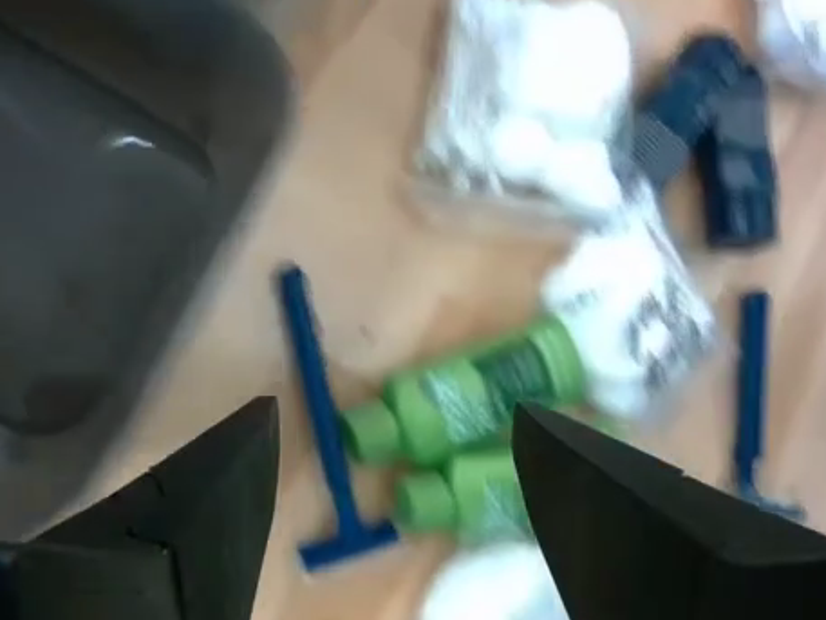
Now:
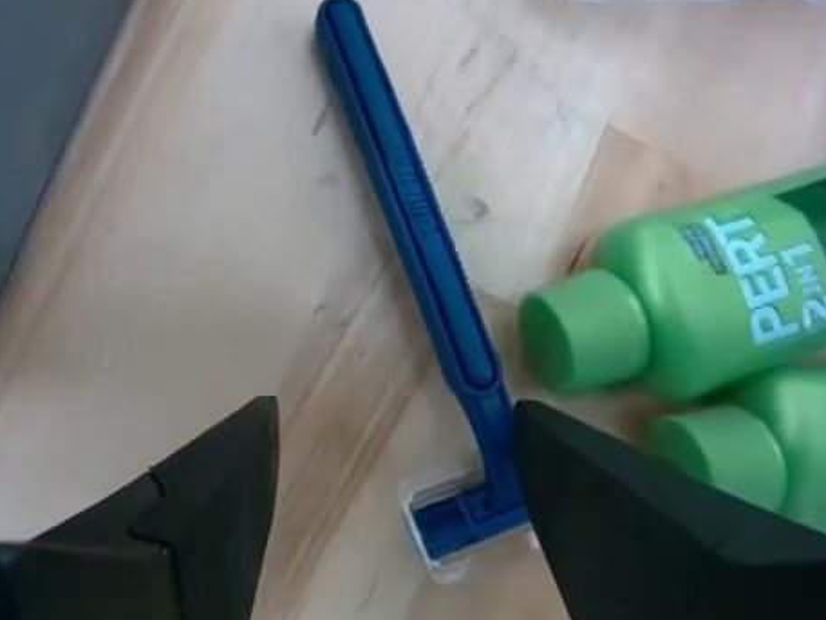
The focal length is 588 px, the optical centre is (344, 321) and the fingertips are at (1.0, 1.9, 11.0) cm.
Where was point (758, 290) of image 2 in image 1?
[453, 413]
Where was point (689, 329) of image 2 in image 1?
[417, 433]
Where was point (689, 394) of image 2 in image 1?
[415, 465]
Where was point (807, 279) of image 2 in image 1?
[477, 407]
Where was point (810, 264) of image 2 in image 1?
[479, 399]
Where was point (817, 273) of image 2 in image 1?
[483, 404]
